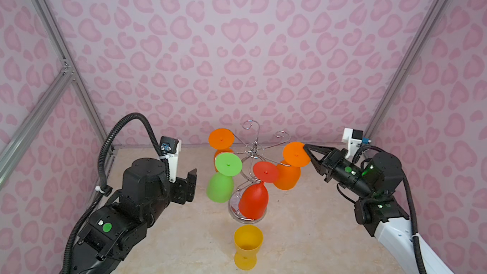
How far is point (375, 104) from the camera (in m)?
1.102
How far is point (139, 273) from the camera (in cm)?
87.0
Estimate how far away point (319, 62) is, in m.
0.974
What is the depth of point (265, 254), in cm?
90.3
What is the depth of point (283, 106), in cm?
111.0
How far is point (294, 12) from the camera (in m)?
0.847
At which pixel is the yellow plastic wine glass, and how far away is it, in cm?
(248, 242), 85.0 cm
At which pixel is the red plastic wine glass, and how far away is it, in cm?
(252, 202), 77.1 cm
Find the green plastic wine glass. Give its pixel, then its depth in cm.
(219, 184), 79.4 cm
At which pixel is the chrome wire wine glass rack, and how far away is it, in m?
(254, 153), 0.774 m
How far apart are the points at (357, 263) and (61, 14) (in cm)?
124.1
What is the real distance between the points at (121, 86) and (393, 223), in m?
0.982
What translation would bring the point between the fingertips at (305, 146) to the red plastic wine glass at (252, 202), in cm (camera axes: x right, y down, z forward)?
-13.5, 15.9, 5.3
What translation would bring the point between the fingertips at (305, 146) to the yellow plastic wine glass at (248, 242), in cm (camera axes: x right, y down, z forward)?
-14.1, 29.5, 13.2
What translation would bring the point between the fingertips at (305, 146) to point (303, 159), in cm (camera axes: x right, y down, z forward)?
-0.9, 3.7, -1.5
